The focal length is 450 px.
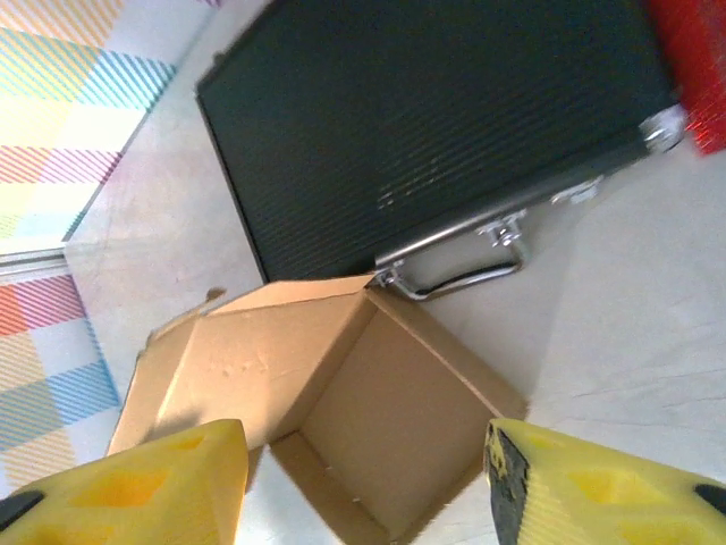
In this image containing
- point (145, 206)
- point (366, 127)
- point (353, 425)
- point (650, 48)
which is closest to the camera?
point (650, 48)

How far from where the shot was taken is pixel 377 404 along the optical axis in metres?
0.387

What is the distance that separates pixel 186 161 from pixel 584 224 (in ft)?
1.395

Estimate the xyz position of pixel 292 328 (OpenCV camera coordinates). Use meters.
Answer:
(-0.045, 0.037, 0.303)

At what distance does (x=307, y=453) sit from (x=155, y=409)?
212mm

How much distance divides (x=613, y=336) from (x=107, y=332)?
0.741 meters

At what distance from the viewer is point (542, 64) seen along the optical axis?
0.704ft

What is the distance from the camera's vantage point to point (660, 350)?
26.4 cm

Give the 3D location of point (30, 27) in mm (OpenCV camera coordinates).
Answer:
(-282, -212, 381)

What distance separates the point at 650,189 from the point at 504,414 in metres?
0.162

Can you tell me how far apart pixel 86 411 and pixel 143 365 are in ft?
2.245

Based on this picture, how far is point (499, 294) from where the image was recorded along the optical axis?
1.043 ft

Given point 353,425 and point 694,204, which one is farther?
point 353,425

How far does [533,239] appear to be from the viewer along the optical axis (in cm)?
29.6

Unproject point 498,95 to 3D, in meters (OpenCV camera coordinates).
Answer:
(0.073, -0.092, 0.230)

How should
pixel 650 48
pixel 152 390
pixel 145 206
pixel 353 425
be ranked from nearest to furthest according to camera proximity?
pixel 650 48
pixel 152 390
pixel 353 425
pixel 145 206

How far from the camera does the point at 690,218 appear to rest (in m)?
0.244

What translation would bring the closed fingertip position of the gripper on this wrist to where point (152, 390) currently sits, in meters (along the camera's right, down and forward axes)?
(-0.111, 0.027, 0.144)

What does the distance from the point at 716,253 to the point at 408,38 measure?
0.679 feet

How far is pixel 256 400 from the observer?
33.3 centimetres

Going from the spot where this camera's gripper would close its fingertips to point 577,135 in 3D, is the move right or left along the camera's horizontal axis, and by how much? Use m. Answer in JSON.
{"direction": "right", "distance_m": 0.104}

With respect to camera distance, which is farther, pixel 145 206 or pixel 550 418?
pixel 145 206

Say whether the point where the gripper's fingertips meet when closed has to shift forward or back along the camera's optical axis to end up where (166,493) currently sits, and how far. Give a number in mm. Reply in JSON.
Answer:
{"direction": "back", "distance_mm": 29}

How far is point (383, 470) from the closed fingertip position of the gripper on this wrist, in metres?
0.328

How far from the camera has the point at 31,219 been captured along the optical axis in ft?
2.207

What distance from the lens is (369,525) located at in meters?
0.395
